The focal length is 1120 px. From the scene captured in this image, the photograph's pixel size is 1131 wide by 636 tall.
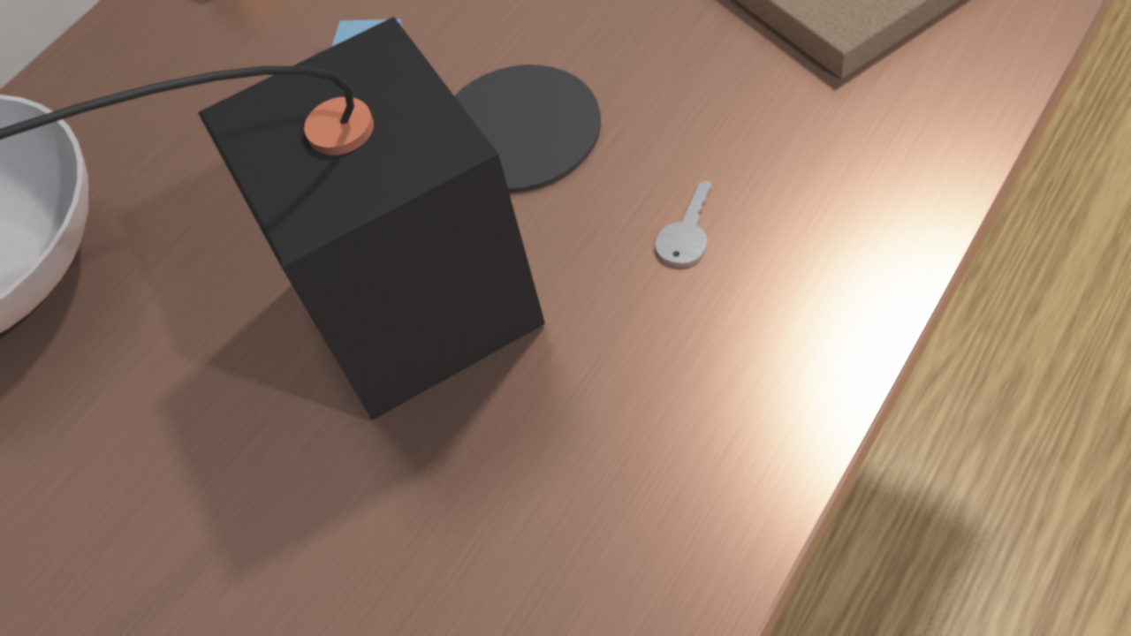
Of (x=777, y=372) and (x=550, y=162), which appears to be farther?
(x=550, y=162)

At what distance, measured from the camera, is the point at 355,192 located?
47.7cm

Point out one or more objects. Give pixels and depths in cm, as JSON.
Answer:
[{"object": "coaster", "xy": [534, 121], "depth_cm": 67.0}]

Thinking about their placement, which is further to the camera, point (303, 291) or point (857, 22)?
point (857, 22)

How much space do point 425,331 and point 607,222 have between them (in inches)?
5.41

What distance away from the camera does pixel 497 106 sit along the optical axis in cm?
68.1

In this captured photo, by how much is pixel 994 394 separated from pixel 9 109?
1031mm

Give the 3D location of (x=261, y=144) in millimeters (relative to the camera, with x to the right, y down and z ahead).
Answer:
(-136, -78, 500)

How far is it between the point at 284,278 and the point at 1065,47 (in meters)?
0.471

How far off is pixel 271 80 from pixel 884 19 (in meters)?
0.355

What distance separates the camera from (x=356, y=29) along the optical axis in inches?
26.95

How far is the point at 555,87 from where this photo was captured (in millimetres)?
684

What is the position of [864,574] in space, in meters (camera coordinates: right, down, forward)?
(0.313, 0.269, 1.169)

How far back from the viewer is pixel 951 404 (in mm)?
1262

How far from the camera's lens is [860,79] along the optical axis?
0.659 m

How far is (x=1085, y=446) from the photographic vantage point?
121.3 cm

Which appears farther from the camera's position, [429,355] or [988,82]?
[988,82]

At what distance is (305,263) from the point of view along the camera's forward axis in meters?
0.467
